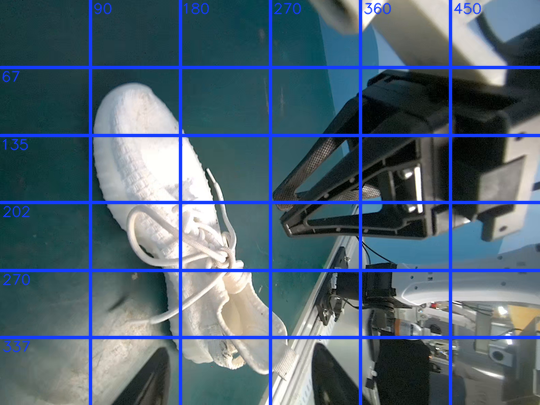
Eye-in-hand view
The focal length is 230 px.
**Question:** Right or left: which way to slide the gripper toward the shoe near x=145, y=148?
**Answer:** left

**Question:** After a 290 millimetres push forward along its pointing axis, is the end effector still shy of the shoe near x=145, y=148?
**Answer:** Nope.

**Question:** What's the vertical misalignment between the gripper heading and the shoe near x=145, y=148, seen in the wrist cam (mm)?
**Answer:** 51 up

